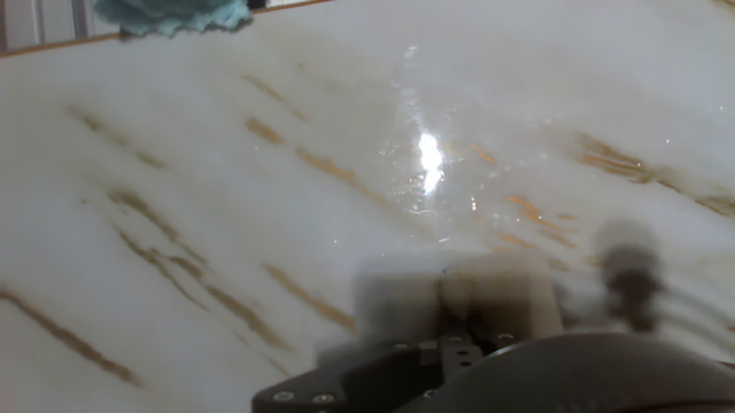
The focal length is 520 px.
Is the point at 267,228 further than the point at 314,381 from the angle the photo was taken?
Yes

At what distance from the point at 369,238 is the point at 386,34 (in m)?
0.10

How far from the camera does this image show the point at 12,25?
10.58 inches

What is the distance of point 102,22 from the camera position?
26.5cm

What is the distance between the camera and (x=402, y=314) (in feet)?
0.82

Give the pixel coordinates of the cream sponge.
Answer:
(461, 295)

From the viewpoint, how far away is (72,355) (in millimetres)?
259

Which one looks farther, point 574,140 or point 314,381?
point 574,140

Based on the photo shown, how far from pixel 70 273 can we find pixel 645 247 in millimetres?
279

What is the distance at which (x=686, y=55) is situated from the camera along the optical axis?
245 mm

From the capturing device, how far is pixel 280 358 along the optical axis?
0.828ft

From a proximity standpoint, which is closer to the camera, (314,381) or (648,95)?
(314,381)

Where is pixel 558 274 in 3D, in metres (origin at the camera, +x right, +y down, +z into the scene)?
(0.086, 0.031, 0.245)

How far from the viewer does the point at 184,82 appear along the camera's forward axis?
0.855ft

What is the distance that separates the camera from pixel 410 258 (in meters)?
0.25

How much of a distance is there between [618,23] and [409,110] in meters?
0.11

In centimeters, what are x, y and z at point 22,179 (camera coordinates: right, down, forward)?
(-17.9, -1.5, 26.4)

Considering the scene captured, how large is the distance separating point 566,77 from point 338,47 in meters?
0.11
